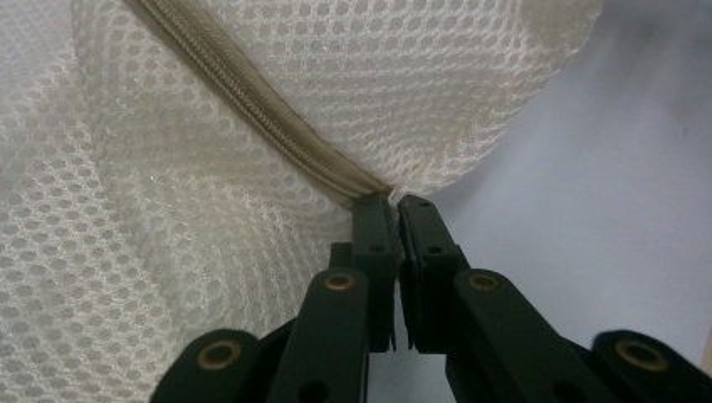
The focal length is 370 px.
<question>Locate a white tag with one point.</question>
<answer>There isn't a white tag in this view.</answer>
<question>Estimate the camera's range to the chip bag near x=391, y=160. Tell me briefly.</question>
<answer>I don't see any chip bag in this image.</answer>
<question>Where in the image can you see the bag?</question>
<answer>x=209, y=168</answer>
